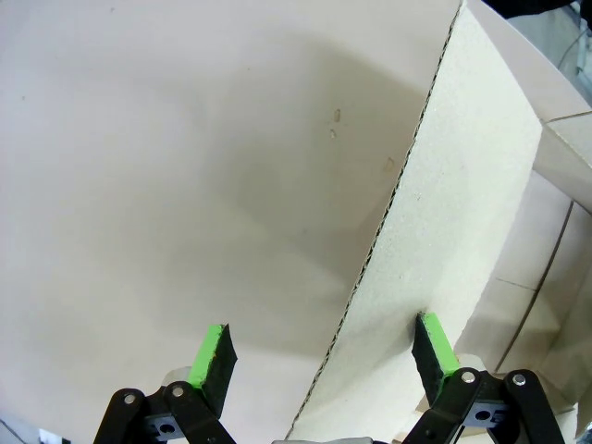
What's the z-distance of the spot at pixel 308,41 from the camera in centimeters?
21.7

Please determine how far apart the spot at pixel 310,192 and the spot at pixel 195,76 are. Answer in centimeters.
12.3

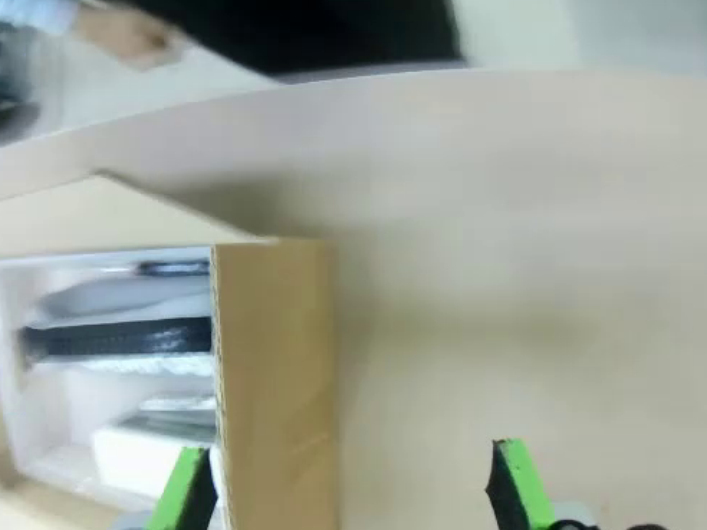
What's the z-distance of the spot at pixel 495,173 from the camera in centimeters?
33.9

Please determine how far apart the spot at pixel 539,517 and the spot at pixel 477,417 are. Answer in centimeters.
26.2

